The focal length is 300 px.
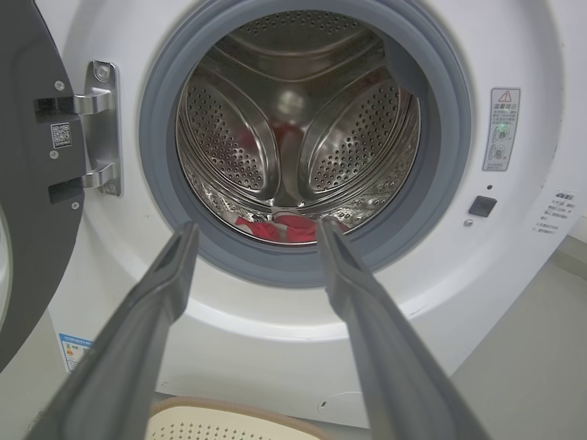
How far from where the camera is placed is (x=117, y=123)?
0.29 m

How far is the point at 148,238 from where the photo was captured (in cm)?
37.2

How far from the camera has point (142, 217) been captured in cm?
35.6

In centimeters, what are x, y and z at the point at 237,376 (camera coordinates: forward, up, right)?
(48.7, -25.2, -9.1)

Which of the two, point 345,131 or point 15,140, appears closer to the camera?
point 15,140

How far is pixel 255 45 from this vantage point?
0.59m

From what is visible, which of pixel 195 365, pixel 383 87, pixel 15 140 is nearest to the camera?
pixel 15 140

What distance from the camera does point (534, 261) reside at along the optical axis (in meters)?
0.37

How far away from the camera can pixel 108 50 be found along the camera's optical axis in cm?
26.4

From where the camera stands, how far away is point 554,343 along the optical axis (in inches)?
36.89

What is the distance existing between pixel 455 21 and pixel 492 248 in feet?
0.80

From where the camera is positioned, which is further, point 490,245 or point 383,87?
point 383,87

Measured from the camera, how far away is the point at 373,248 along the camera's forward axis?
1.278ft

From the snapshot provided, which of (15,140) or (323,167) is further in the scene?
(323,167)

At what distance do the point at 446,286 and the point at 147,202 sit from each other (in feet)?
1.25

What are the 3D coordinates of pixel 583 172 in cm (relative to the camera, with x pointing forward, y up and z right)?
(31.3, 4.7, 28.4)

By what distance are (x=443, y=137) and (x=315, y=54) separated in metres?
0.41

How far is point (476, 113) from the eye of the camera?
303mm

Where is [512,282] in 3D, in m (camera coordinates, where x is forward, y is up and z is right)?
(0.385, -0.075, 0.261)

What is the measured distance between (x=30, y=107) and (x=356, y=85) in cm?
59.5

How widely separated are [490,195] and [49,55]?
435 millimetres

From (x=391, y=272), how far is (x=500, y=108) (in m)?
0.21

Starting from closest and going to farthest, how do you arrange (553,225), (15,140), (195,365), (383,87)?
(15,140), (553,225), (195,365), (383,87)
